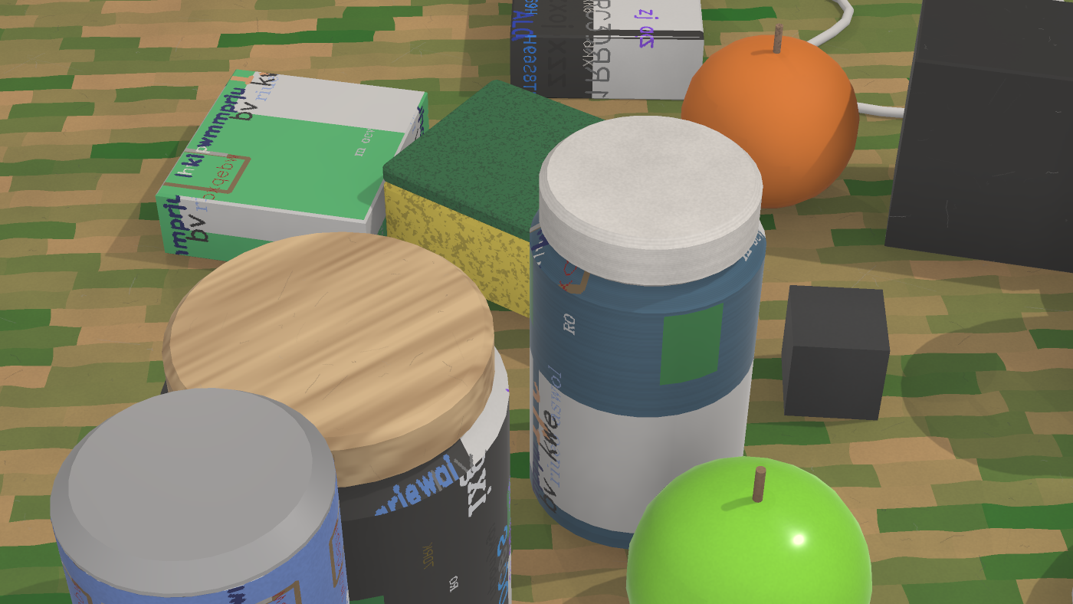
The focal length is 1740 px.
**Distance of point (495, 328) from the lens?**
Estimated at 56.0 cm.

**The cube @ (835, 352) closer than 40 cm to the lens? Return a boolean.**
false

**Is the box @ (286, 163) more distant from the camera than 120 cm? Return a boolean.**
false

